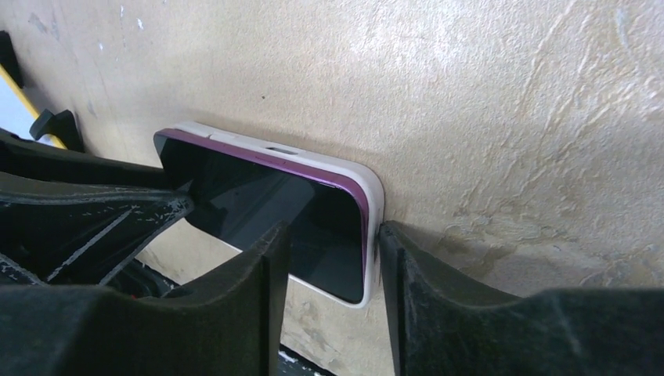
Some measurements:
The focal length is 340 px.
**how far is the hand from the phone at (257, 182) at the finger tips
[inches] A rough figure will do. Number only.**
2

